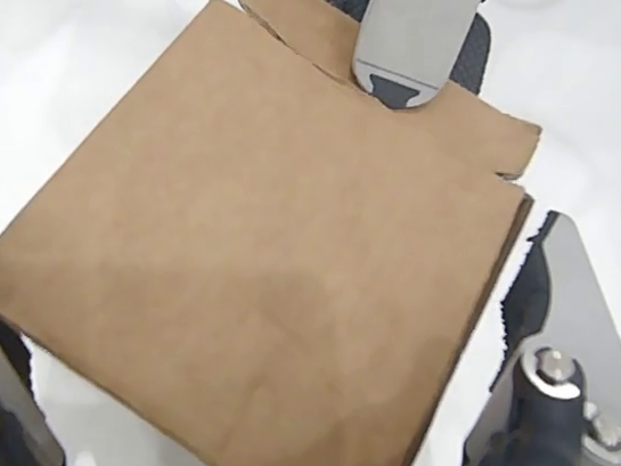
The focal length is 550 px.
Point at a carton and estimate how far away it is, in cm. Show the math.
Position in the image: (251, 275)
Endpoints: (107, 114), (459, 355)
Size in pixels = sqrt((459 - 107)^2 + (355 - 114)^2) = 427 px
Physical size: about 7.9 cm
Distance from the camera = focal length * physical size / size in pixels = 550 * 7.9 / 427 = 10.2 cm
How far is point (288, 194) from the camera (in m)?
0.103
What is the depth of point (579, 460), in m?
0.073
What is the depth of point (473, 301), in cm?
10.1
